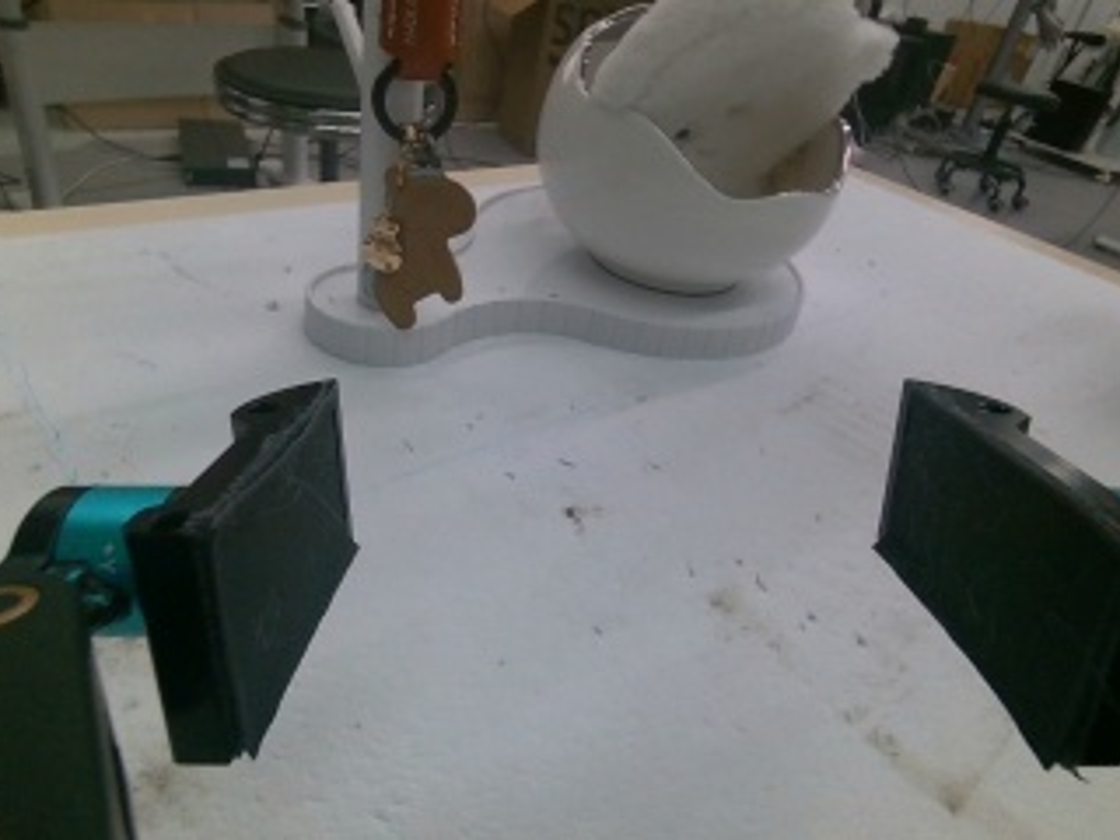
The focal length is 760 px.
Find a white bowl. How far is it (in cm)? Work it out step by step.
Pixel: (680, 236)
Endpoints: (547, 93), (807, 244)
Size in the image = sqrt((807 - 547)^2 + (244 - 93)^2) = 301 px
True size ≈ 12.8 cm
Distance from the camera = focal length * true size / size in the image = 760 * 12.8 / 301 = 32.3 cm
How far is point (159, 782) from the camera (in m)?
0.150
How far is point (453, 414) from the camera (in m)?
0.268
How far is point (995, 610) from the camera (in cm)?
8.3
